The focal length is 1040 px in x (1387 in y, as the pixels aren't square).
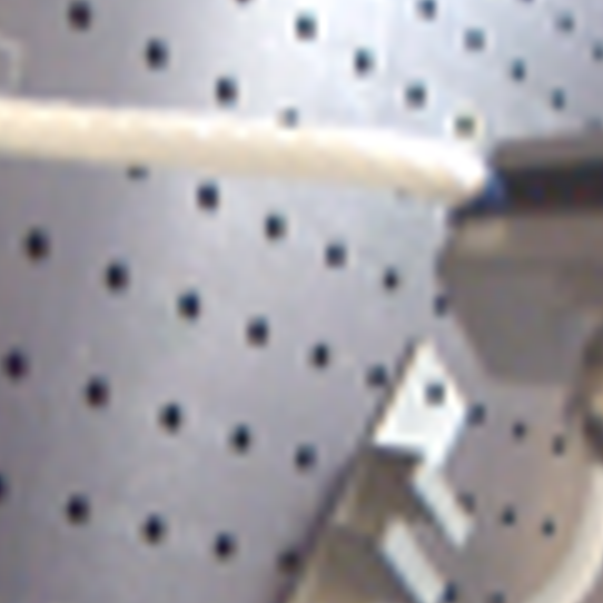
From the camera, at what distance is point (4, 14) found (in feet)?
0.863

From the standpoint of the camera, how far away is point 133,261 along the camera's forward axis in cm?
28.8

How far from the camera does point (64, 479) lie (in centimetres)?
27.5

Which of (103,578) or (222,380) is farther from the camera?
(222,380)

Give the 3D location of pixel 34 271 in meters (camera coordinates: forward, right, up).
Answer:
(0.269, -0.070, 0.006)

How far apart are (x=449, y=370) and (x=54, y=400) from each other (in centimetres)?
14.9

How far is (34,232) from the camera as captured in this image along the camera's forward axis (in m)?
0.273

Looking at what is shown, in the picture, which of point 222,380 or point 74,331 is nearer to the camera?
point 74,331

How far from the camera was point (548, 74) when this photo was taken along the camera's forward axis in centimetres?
39.9

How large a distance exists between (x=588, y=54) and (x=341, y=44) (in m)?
0.135

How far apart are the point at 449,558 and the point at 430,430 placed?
0.127ft

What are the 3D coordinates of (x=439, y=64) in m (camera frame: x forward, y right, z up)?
(0.361, 0.049, 0.063)

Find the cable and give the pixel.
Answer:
[34,123]

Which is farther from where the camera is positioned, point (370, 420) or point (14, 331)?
point (370, 420)

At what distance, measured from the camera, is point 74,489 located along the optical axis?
10.89 inches

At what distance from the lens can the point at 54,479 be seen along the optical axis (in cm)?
27.3

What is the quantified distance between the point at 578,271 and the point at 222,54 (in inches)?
8.19

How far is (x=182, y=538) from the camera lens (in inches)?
11.73
